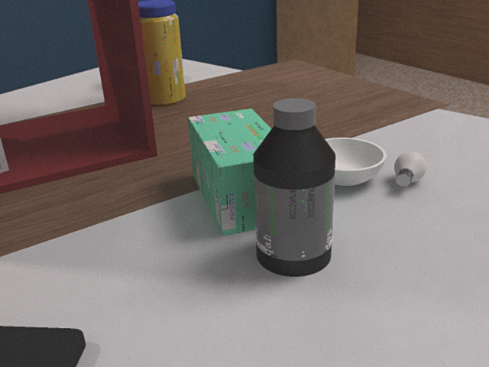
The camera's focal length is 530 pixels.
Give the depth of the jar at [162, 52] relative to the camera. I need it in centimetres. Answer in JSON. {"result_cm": 72.4}
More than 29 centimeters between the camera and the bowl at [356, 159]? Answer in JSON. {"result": true}
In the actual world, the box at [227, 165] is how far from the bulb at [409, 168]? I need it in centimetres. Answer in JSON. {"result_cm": 19.2}
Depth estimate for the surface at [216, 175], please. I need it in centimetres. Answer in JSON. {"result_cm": 43.5}
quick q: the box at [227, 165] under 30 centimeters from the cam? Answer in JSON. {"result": false}
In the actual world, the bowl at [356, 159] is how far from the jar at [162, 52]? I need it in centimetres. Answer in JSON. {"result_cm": 32.2}
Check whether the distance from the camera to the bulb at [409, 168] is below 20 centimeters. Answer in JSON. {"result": false}
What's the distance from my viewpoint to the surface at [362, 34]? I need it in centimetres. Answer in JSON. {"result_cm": 426.4}
